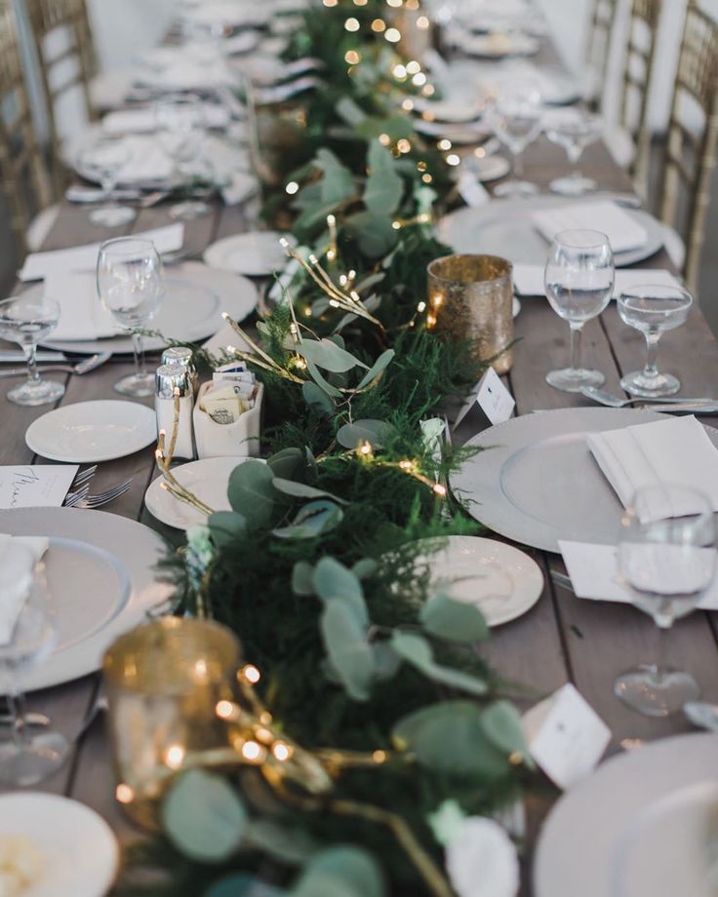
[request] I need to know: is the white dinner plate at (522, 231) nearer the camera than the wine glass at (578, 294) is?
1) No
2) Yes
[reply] 1
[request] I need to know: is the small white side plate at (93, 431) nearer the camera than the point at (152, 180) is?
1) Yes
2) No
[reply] 1
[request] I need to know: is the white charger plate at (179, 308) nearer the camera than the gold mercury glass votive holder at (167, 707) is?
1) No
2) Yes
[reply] 1
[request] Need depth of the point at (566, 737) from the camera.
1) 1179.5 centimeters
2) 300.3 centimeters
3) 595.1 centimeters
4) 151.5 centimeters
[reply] 4
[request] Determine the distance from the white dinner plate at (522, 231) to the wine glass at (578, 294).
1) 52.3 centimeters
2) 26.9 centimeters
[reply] 1
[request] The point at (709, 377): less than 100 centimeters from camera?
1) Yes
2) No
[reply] 2
